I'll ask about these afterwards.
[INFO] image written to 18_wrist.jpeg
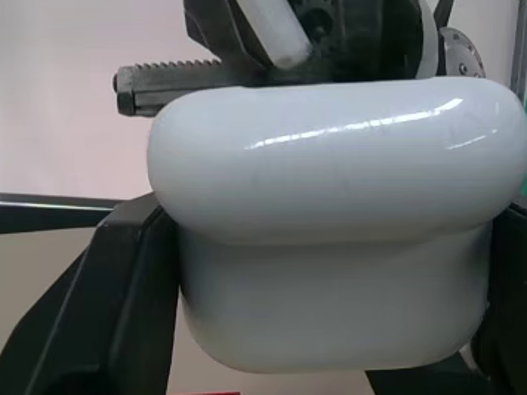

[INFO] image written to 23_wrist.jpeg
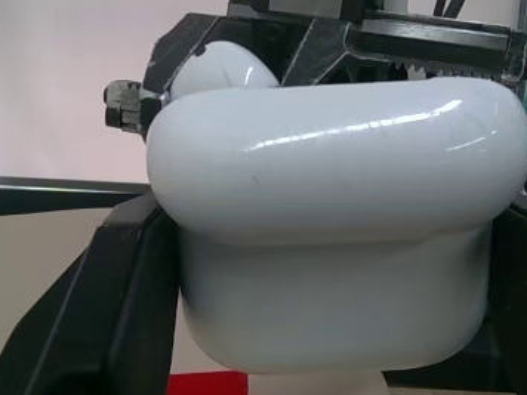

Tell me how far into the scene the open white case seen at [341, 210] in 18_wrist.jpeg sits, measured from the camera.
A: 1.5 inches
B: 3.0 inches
B
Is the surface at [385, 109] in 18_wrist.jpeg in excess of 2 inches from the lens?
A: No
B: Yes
B
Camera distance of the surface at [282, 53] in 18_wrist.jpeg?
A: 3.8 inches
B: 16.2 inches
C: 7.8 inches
A
